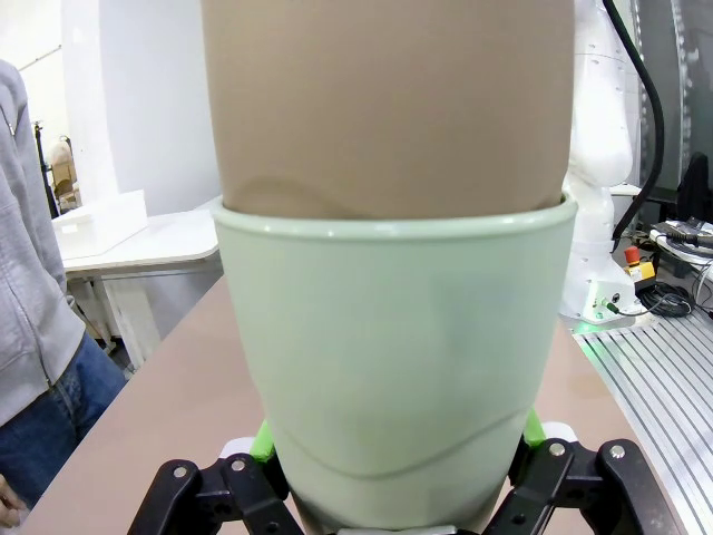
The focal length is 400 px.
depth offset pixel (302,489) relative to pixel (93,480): -22 centimetres
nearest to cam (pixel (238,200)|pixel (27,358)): pixel (238,200)
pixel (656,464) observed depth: 40 centimetres
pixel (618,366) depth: 62 centimetres
